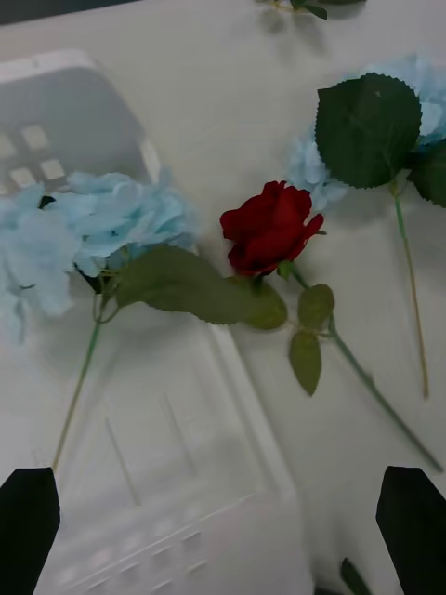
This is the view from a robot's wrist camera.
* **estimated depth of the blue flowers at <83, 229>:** 22.1 centimeters.
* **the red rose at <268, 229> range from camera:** 29.3 centimeters.
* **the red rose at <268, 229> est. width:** 6.0 centimeters.
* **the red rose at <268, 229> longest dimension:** 8.9 centimeters.
